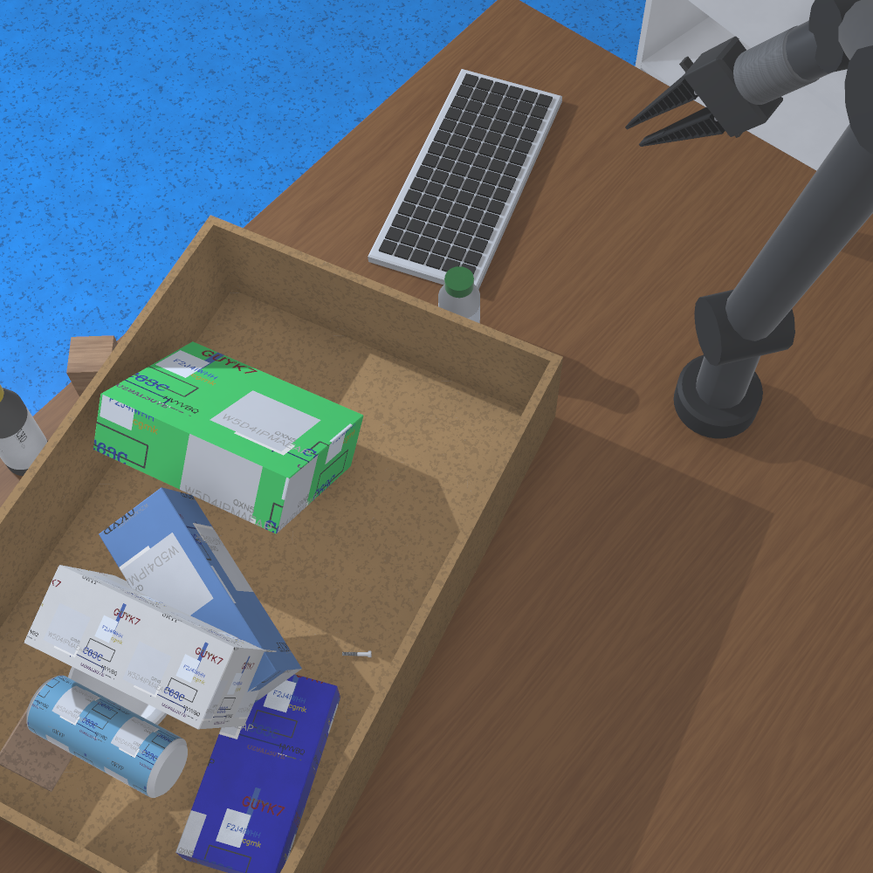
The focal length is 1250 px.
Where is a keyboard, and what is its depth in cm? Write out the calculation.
Location: (466, 179)
Endpoints: (417, 157), (517, 202)
Size in the image = sqrt((517 - 417)^2 + (202 - 157)^2) = 110 px
True size: about 13.2 cm
Depth = focal length * true size / size in the image = 1250 * 13.2 / 110 = 150.0 cm
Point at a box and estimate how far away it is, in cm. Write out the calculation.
Location: (260, 780)
Endpoints: (211, 756), (310, 789)
Size in the image = sqrt((310 - 211)^2 + (789 - 756)^2) = 104 px
True size: about 9.3 cm
Depth = focal length * true size / size in the image = 1250 * 9.3 / 104 = 111.8 cm
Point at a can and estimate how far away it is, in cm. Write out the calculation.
Location: (107, 736)
Endpoints: (32, 696), (180, 775)
Size in the image = sqrt((180 - 32)^2 + (775 - 696)^2) = 168 px
True size: about 14.1 cm
Depth = focal length * true size / size in the image = 1250 * 14.1 / 168 = 104.9 cm
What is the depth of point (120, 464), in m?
1.30
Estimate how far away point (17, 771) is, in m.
1.09
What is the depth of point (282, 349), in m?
1.36
